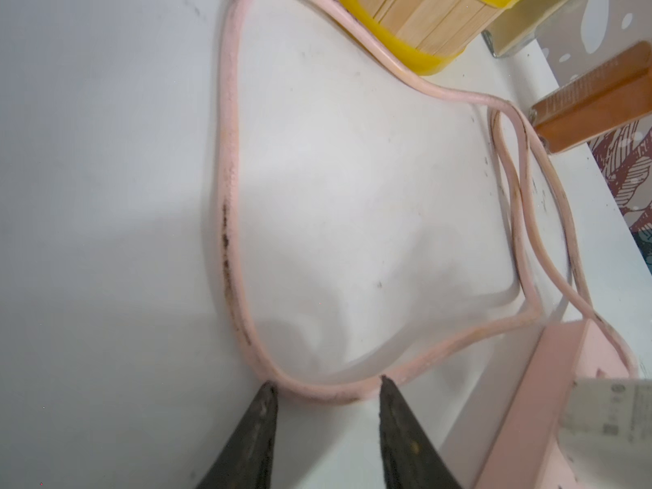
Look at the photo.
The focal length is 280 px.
tool tip to the pink power strip along axis:
0.05 meters
the pink power strip side-to-side offset:
right 0.15 meters
